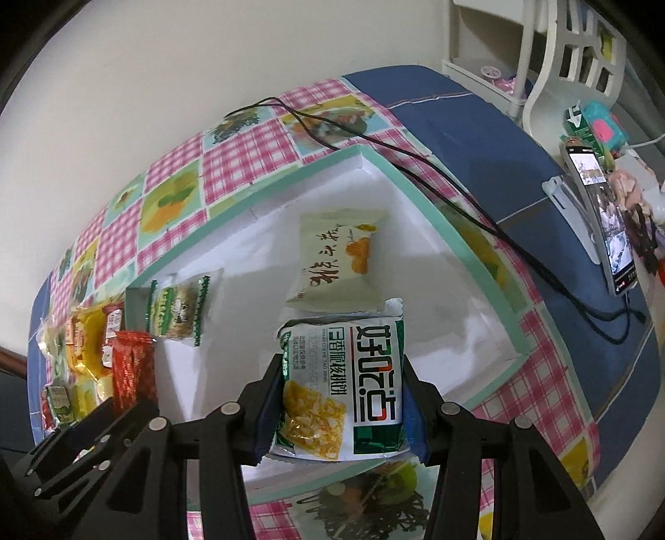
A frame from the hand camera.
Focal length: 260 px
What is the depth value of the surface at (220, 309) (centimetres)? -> It's 20.7 cm away.
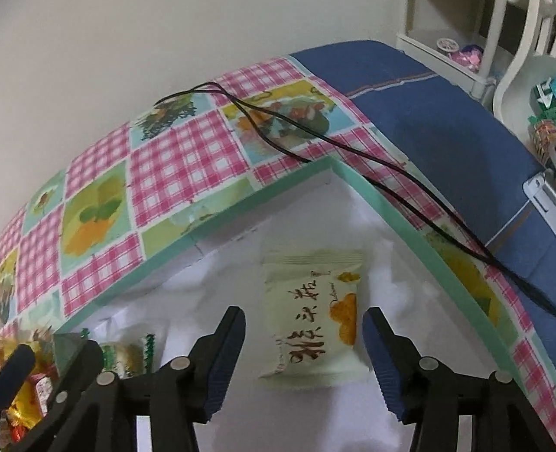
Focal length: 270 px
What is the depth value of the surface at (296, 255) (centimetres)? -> It's 17.9 cm away.
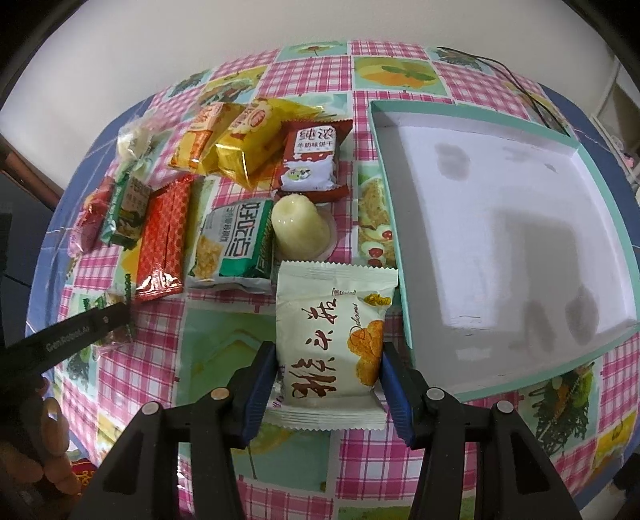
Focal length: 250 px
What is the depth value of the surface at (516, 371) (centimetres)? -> It's 12.0 cm away.
